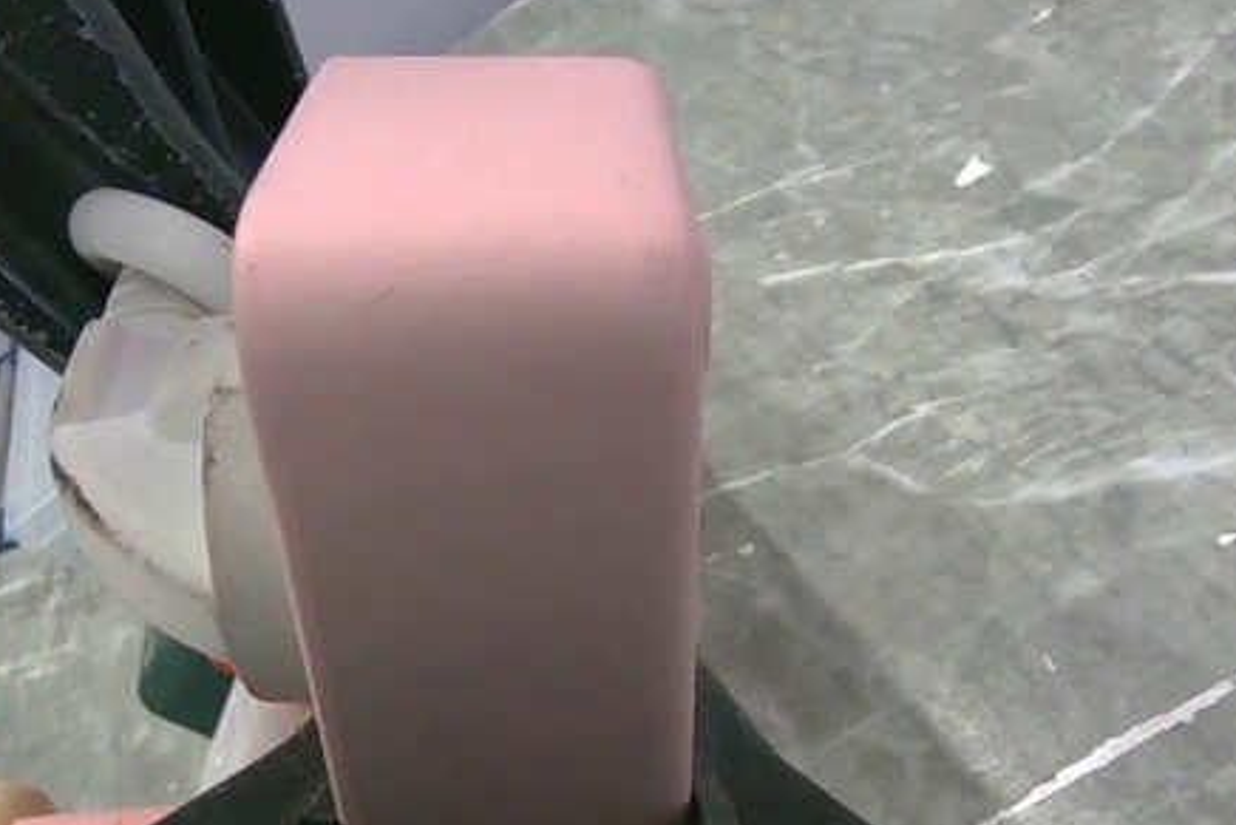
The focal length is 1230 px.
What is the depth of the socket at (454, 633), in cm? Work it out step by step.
Real span ≈ 2.6 cm
Endpoints: (301, 633), (693, 633)
Apparent span = 693 - 301 = 392 px
Depth = focal length * real span / apparent span = 1230 * 2.6 / 392 = 8.2 cm
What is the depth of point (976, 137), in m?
0.37
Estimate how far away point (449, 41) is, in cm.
64.8
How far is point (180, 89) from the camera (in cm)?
12.7
